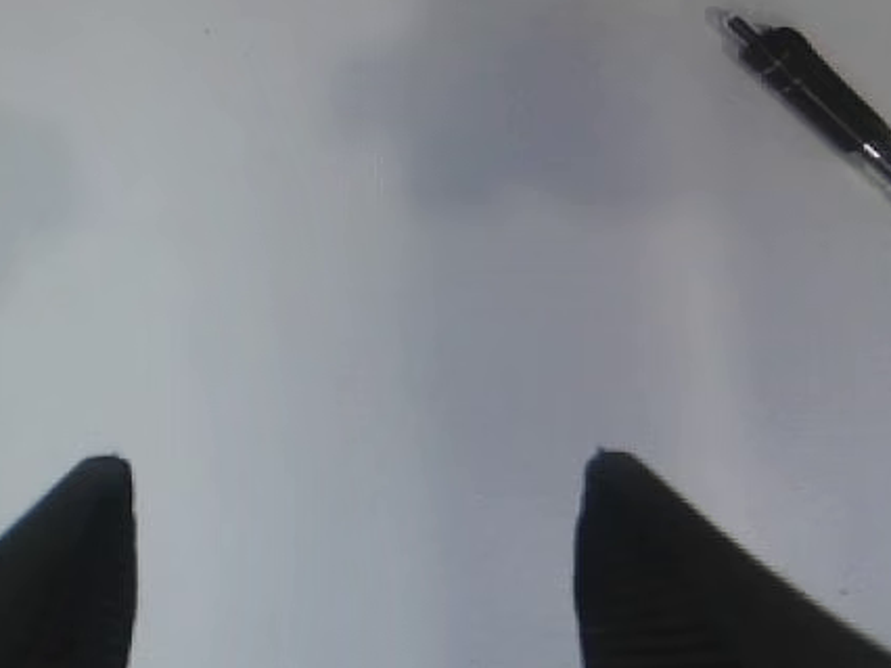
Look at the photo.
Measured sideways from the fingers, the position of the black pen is 0.12 metres right.
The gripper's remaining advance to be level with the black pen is 0.20 metres.
